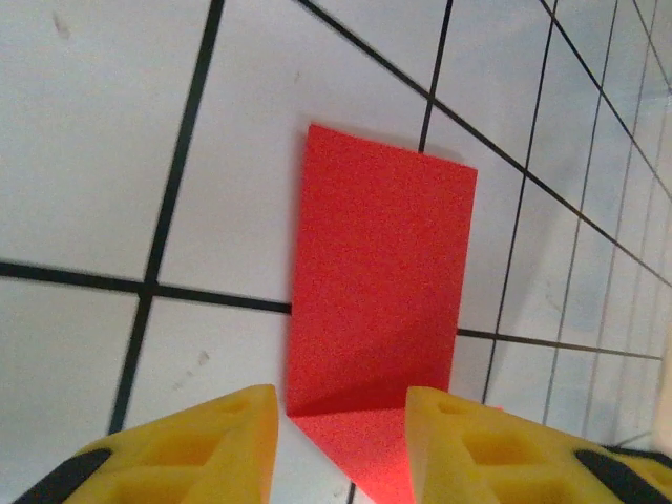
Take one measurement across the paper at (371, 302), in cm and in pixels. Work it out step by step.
Physical span ≈ 13.1 cm
Edge pixels: (348, 476), (392, 146)
Span in pixels = √((392 - 348)² + (476 - 146)²) = 333 px
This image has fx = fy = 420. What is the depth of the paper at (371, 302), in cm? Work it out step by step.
Distance = focal length × physical span / span in pixels = 420 × 13.1 / 333 = 16.5 cm
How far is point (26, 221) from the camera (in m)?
0.092
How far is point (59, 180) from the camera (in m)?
0.096
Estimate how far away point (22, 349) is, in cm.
9.4
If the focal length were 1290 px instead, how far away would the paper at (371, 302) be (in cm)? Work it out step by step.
Distance = focal length × physical span / span in pixels = 1290 × 13.1 / 333 = 50.7 cm
